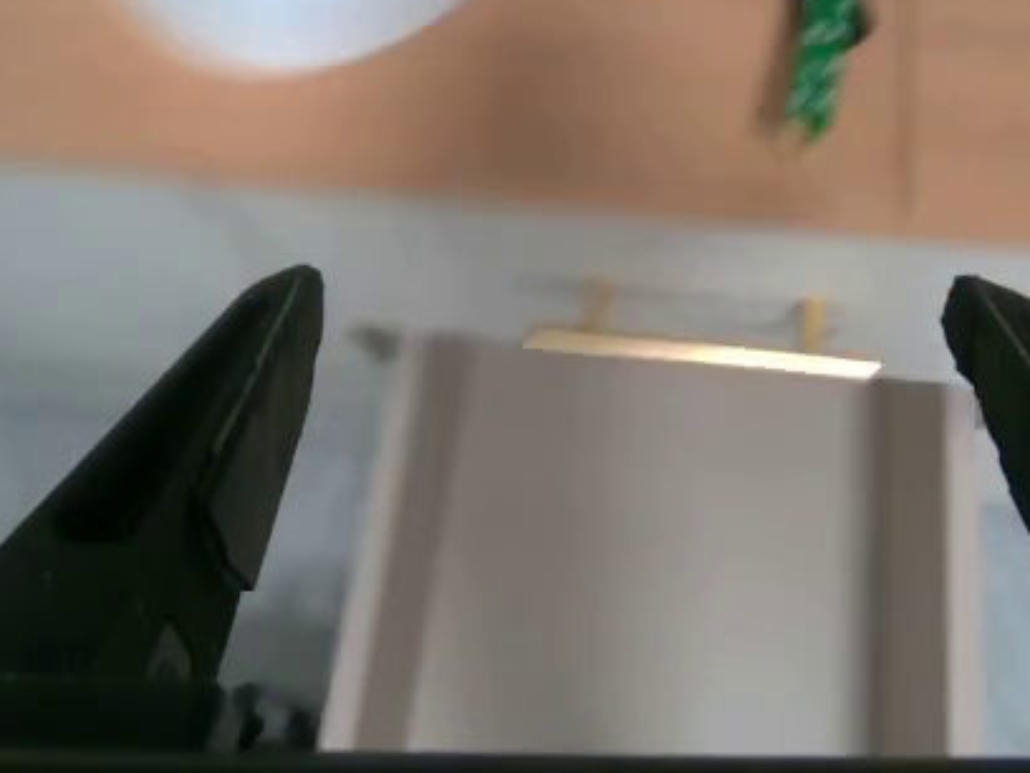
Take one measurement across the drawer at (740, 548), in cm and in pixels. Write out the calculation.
True size ≈ 34.8 cm
Edges: (362, 542), (976, 552)
Apparent size = sqrt((976 - 362)^2 + (552 - 542)^2) = 614 px
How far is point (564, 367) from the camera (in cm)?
63.7
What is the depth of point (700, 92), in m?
0.256
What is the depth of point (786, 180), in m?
0.245
